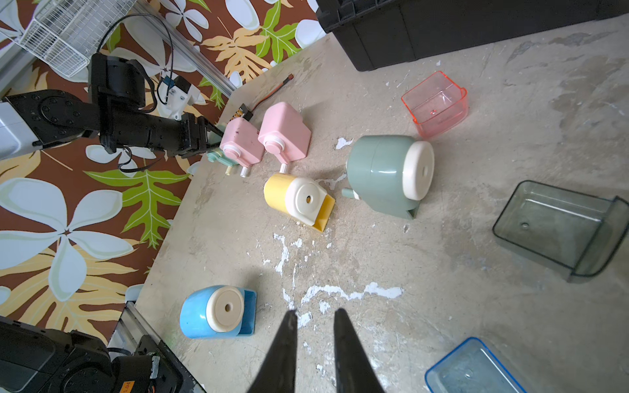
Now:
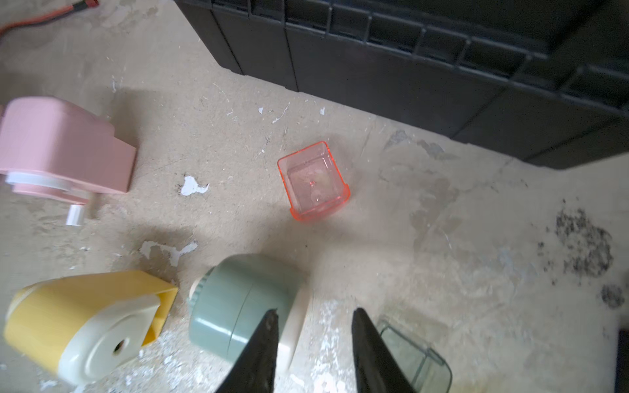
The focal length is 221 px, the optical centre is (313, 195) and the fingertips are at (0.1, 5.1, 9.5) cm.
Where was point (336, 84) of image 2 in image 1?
[446, 30]
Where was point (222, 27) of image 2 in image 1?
[361, 37]
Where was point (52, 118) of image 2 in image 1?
[282, 108]
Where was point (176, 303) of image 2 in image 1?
[334, 210]
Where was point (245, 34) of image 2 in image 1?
[375, 29]
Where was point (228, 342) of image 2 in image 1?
[369, 175]
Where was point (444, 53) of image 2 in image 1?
out of view
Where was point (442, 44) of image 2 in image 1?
out of view
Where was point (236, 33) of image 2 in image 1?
[370, 34]
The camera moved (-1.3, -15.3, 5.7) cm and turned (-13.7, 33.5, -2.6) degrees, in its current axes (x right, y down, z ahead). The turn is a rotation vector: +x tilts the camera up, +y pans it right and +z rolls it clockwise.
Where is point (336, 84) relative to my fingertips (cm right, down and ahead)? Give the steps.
In image 1: (446, 30)
Lens distortion: small, but non-square pixels can throw off triangulation
Estimated depth ≈ 21.5 cm
Right of the camera ≈ 2.3 cm
Down from the camera ≈ -10.1 cm
From the fingertips = (right, down, depth) − fingertips = (2.3, -10.1, 21.5) − (0.1, 5.1, 9.5) = (2.2, -15.2, 12.0) cm
Between the fingers? no
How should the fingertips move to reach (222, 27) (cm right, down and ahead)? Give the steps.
In image 1: (361, 37)
Lens distortion: small, but non-square pixels can throw off triangulation
Estimated depth ≈ 19.7 cm
Right of the camera ≈ -8.1 cm
Down from the camera ≈ -14.0 cm
From the fingertips = (right, down, depth) − fingertips = (-8.1, -14.0, 19.7) − (0.1, 5.1, 9.5) = (-8.2, -19.1, 10.2) cm
Between the fingers? no
